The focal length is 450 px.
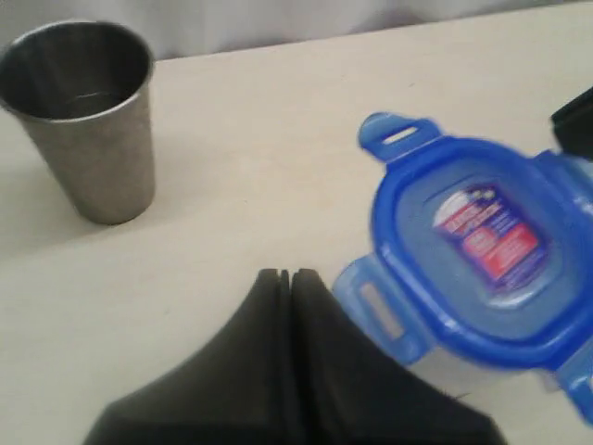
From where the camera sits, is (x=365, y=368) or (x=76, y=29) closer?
(x=365, y=368)

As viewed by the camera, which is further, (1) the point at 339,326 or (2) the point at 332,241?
(2) the point at 332,241

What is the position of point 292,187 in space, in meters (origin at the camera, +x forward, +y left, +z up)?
(0.396, 0.002, 0.012)

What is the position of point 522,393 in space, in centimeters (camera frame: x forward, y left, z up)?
(31.4, -15.5, -13.0)

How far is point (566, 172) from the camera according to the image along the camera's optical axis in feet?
0.608

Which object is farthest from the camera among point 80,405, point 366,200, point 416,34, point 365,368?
point 416,34

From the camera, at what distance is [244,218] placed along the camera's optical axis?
0.373 metres

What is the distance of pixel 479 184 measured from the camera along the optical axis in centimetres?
17.6

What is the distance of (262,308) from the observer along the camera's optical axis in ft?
0.331

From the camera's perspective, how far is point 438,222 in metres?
0.169

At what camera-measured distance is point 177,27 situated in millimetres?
468

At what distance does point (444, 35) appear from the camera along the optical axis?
0.551 meters

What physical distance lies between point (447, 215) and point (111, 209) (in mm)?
254

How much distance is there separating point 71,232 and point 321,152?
0.220 m

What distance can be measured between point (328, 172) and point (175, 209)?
137mm

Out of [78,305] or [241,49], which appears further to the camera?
[241,49]

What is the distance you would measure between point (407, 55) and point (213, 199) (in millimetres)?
292

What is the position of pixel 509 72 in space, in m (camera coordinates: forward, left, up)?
(0.517, -0.241, 0.145)

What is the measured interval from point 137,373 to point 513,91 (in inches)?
17.98

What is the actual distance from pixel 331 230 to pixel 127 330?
0.169 metres

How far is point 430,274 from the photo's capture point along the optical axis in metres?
0.158

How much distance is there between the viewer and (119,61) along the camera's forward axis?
0.302 metres

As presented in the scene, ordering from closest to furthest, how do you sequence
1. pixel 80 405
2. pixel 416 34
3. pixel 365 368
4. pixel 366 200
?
pixel 365 368
pixel 80 405
pixel 366 200
pixel 416 34
